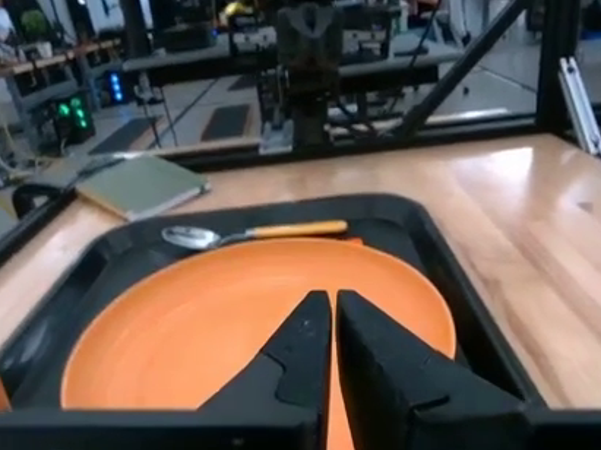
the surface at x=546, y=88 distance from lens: 68.5 cm
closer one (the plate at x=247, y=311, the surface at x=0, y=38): the plate at x=247, y=311
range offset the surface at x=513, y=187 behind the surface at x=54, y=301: 14.0 cm
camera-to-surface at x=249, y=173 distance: 71.0 cm
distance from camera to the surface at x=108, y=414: 3.5 cm
